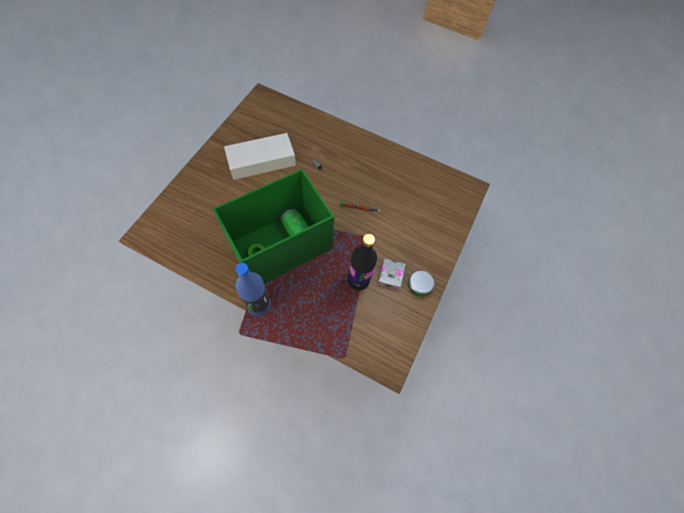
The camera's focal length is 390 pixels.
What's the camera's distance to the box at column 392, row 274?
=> 1.29 m
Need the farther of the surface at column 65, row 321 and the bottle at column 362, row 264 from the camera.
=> The surface at column 65, row 321
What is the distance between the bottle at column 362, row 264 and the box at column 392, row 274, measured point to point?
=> 0.21 m
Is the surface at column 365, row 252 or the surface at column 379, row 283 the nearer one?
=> The surface at column 365, row 252
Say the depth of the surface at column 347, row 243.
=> 1.36 m
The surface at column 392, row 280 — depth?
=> 1.28 m
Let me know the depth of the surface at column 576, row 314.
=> 2.00 m
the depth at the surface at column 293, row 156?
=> 1.44 m
